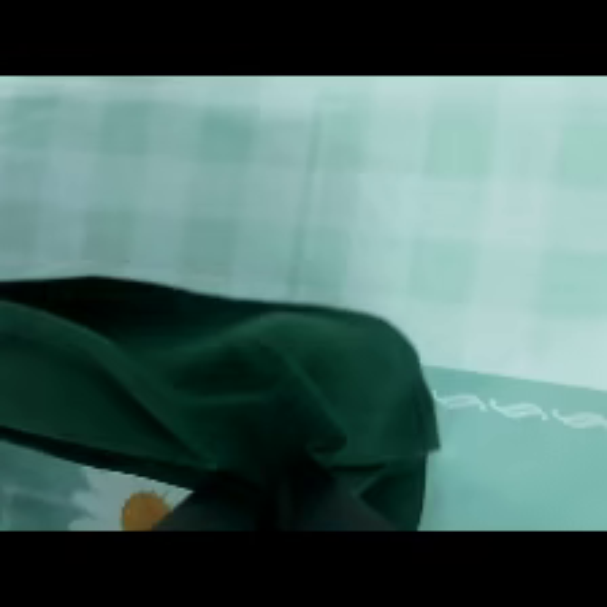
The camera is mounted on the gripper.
Q1. Is it the case that the spot at pixel [128, 486] lies farther from the camera than the spot at pixel [554, 516]? Return a boolean.
A1. true

Q2. What is the depth value of the spot at pixel [142, 261]? (Unit: centimeters)
A2. Looks like 45.6 cm.

Q3. Which has more distance from the camera: the spot at pixel [472, 413] or the spot at pixel [155, 283]?
A3. The spot at pixel [155, 283] is farther.

Q4. I'd like the distance from the camera to the spot at pixel [429, 424]. (Unit: centimeters)
A4. 39.5 cm, roughly.

Q5. Report the depth value at the spot at pixel [480, 285]. (Unit: centimeters)
A5. Around 39.5 cm.

Q6. dist the spot at pixel [554, 516] to the spot at pixel [429, 424]? (Unit: centimeters)
A6. Roughly 8.9 cm.

Q7. In three-dimensional space, how far apart are the spot at pixel [472, 413] and the spot at pixel [480, 285]? (Unit: centimeters)
A7. 8.1 cm

